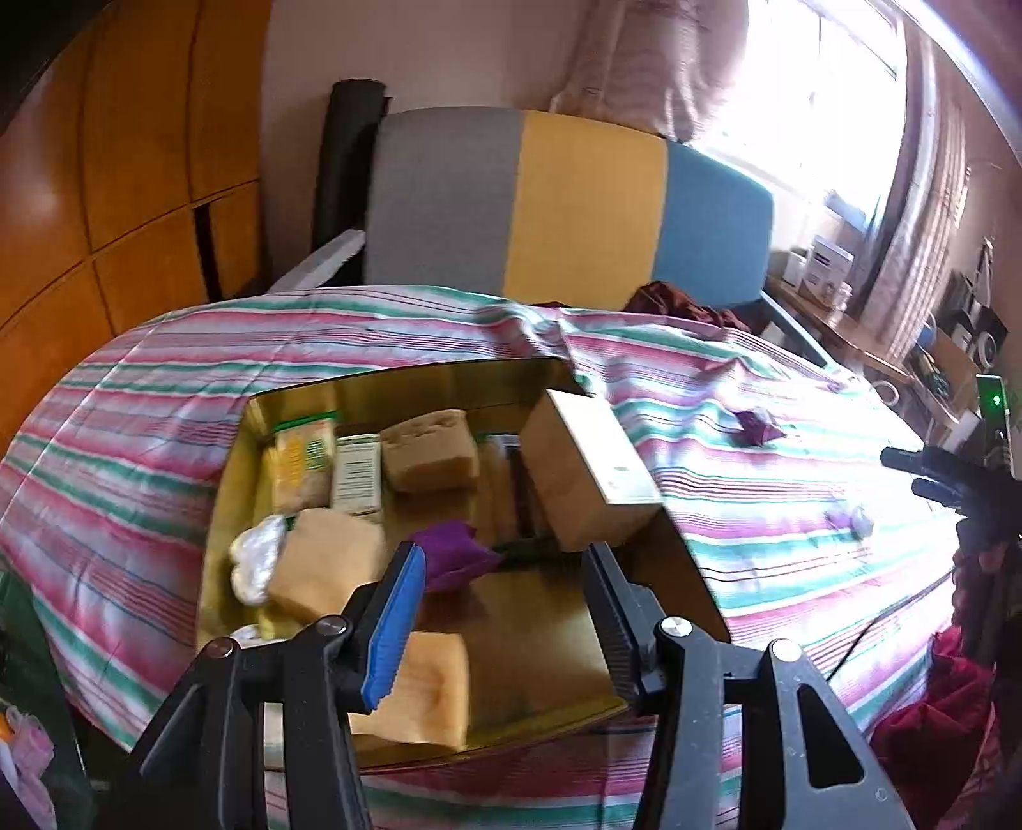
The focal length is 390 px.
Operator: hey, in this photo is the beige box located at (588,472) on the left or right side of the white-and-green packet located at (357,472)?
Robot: Right
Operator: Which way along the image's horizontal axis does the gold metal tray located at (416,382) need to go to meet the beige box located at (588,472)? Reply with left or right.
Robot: Right
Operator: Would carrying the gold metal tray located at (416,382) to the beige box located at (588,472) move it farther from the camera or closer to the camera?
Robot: Closer
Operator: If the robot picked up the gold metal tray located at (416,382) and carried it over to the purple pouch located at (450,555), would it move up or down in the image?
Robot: Down
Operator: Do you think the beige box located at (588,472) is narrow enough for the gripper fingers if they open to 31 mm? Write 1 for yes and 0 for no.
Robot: 0
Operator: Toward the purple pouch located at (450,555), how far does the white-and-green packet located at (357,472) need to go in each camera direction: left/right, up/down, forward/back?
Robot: 69 mm right, then 41 mm down, then 46 mm back
